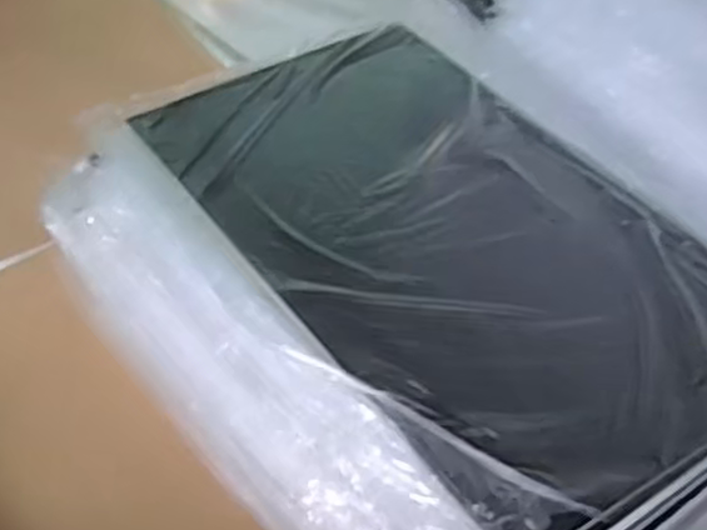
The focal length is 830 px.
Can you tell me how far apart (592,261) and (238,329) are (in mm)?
217

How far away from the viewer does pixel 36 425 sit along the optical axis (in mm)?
614

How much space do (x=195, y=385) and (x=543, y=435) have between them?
20.5 cm

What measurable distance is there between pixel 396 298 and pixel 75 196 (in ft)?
0.761

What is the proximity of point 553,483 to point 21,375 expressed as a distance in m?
0.401

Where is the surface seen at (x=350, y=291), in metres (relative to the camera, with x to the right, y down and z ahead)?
(-0.004, 0.016, 0.506)

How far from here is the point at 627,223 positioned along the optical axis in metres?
0.571

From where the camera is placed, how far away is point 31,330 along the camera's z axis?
25.17 inches

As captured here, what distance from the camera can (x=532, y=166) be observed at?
60.0 cm

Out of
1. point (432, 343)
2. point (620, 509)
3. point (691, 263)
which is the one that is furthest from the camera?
point (691, 263)

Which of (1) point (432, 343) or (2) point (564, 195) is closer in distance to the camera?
(1) point (432, 343)

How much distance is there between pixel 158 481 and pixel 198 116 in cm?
27.9

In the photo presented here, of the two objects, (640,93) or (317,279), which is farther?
(640,93)

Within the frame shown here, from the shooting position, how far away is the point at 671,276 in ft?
1.786

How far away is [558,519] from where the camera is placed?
42.0 centimetres

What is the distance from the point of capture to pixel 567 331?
1.687 ft

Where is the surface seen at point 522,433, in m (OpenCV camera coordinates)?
(0.081, 0.087, 0.457)

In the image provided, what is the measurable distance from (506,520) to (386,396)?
84mm

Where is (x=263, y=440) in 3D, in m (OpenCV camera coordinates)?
(-0.055, 0.105, 0.496)

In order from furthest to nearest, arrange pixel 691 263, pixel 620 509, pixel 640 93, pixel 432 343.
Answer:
pixel 640 93 > pixel 691 263 > pixel 432 343 > pixel 620 509

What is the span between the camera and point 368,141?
595 millimetres

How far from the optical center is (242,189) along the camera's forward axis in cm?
54.7
